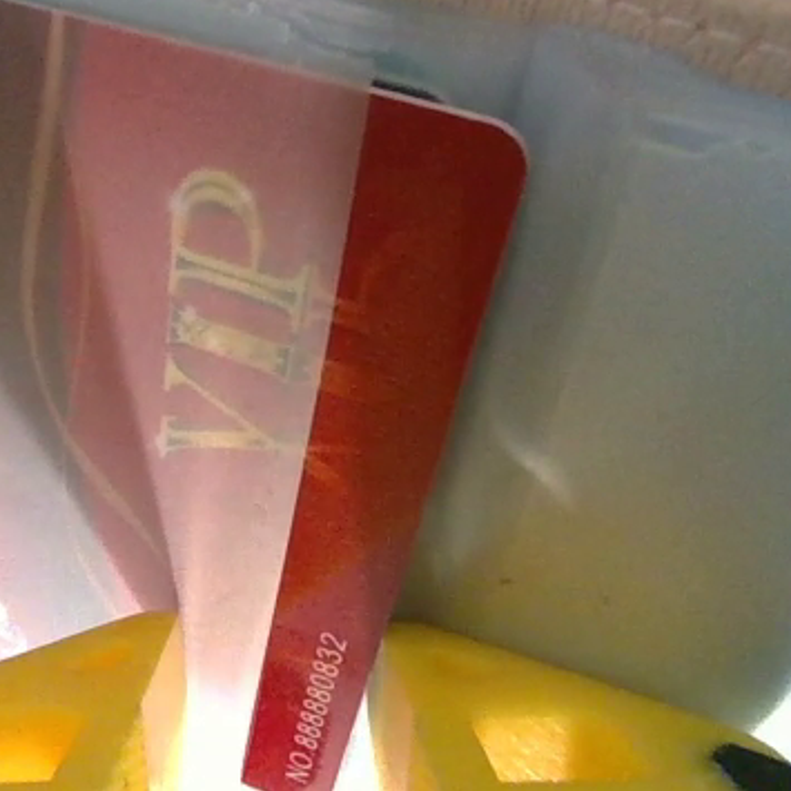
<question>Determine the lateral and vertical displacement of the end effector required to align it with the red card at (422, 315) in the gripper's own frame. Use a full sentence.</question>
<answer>Pointing the fingers straight at the red card at (422, 315) calls for a shift of 0.4 inches right and 1.8 inches up.</answer>
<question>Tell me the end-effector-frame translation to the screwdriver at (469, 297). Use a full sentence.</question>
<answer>This photo doesn't show any screwdriver.</answer>
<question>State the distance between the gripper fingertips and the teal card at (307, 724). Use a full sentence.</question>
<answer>I can't see the teal card here.</answer>
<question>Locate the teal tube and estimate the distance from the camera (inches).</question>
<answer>This image doesn't seem to have a teal tube in it.</answer>
